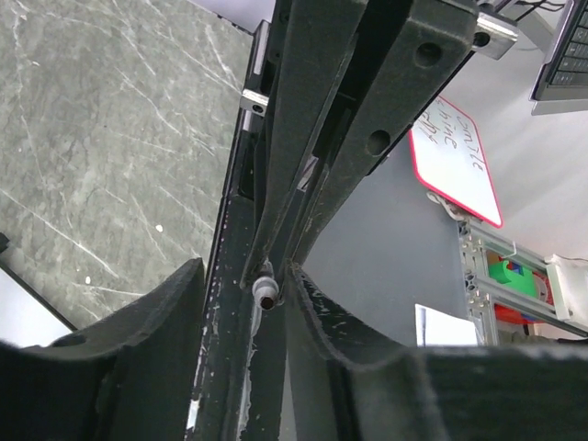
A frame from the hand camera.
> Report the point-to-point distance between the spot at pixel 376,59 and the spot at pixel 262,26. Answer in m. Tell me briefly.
Roughly 0.702 m in a straight line.
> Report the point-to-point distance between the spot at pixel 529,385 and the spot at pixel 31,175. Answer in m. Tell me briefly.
Roughly 0.511 m in a straight line.
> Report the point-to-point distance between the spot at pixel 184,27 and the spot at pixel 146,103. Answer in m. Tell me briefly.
Roughly 0.183 m in a straight line.
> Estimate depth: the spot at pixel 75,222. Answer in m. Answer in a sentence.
It's about 0.436 m away.
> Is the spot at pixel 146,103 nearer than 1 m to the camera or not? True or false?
true
